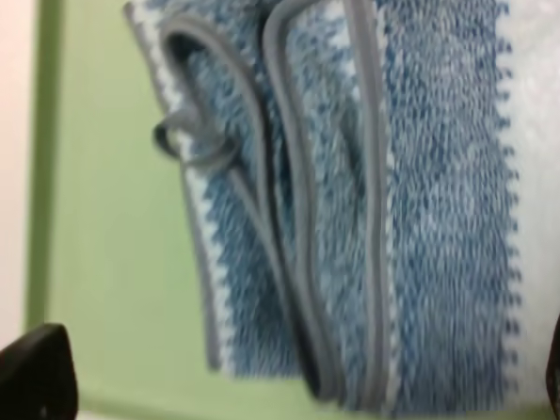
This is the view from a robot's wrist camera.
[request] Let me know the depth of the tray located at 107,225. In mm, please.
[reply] 270
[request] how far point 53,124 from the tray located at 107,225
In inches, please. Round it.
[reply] 2
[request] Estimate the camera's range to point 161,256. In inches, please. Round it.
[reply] 11
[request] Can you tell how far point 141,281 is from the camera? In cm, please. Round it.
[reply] 27
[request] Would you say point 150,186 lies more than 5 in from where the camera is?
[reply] Yes
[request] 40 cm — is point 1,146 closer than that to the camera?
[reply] Yes
